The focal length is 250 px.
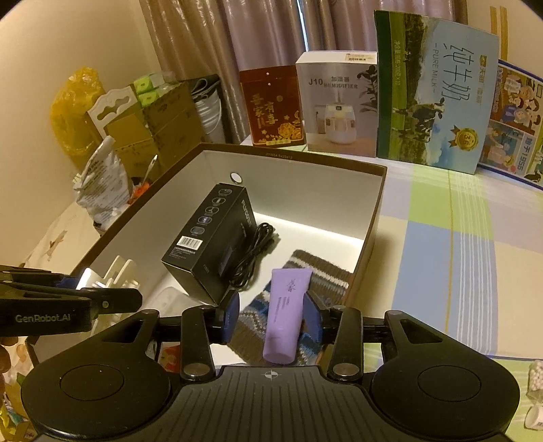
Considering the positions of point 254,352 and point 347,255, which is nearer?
point 254,352

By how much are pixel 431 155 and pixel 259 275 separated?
361mm

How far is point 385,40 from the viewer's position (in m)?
0.259

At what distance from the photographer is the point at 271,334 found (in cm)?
21.8

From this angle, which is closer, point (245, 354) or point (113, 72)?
point (245, 354)

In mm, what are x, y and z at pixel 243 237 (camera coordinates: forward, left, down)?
(311, 34, 2)

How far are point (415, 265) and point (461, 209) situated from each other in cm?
14.7

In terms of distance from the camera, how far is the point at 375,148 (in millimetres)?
416

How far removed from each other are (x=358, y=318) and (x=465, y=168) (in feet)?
1.469

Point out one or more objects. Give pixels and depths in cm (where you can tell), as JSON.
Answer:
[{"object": "purple tube", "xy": [287, 313], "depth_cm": 23.0}, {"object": "coiled black cable", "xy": [255, 252]}, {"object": "knitted cloth", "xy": [326, 279], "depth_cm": 26.6}]

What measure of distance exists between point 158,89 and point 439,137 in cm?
122.0

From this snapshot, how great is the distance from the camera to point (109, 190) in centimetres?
88.1

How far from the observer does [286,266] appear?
0.289m

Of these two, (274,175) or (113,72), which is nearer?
(274,175)

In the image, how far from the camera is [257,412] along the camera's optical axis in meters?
0.044

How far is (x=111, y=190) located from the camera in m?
0.886

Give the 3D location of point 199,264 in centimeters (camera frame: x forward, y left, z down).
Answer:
(24.3, 7.0, 2.8)

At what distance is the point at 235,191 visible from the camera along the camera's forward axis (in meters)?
0.300
